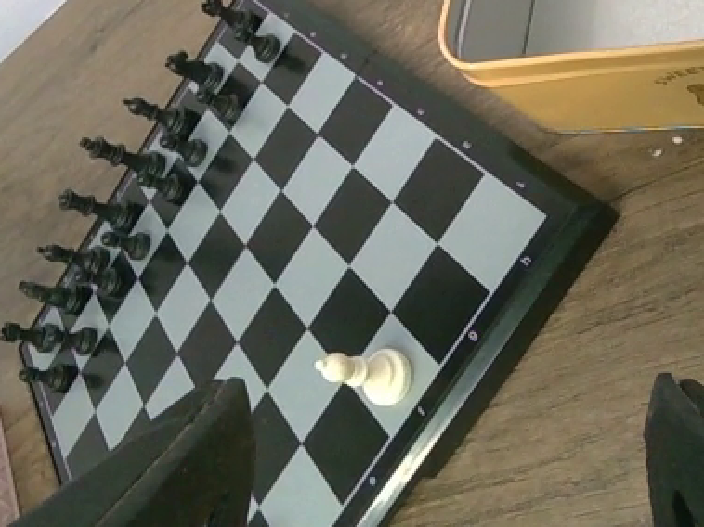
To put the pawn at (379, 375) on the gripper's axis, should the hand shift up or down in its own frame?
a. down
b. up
a
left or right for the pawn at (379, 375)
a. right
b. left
b
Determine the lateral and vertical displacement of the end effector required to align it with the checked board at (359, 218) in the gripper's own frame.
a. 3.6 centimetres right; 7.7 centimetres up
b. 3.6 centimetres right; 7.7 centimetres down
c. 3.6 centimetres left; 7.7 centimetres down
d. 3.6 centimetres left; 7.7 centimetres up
c
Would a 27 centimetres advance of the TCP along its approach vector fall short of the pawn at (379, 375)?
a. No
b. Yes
a
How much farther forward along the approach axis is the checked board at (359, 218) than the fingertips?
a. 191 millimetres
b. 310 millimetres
a
